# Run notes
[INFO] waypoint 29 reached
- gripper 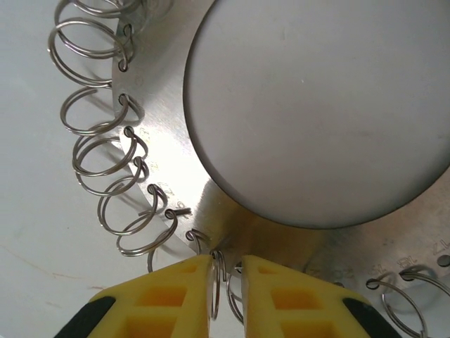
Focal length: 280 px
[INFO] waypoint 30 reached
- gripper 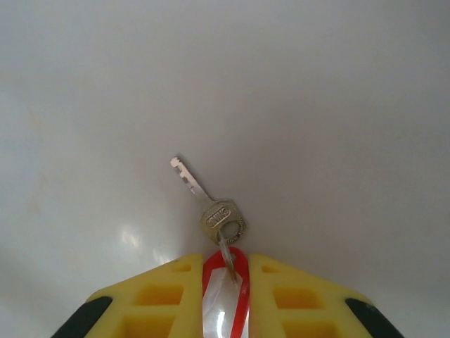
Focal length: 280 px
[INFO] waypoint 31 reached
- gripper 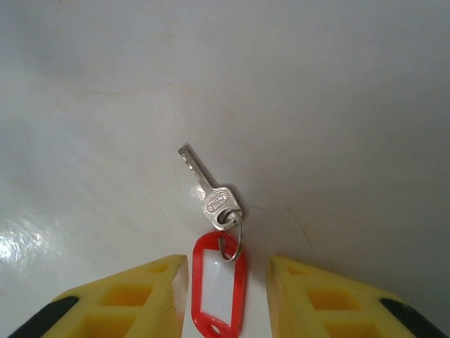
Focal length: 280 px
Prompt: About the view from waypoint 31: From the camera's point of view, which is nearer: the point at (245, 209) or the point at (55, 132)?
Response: The point at (245, 209).

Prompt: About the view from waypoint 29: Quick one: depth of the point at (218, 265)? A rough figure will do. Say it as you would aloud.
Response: Four inches.

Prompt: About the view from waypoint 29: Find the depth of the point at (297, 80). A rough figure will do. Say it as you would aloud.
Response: Three inches.

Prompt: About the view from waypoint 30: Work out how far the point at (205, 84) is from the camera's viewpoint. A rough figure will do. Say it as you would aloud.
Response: Four inches.

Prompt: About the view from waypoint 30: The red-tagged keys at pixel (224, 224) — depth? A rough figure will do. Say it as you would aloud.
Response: Four inches.

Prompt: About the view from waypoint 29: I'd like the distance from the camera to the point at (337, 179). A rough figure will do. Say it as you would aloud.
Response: Four inches.

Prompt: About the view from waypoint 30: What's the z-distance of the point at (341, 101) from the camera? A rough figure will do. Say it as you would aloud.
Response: Three inches.

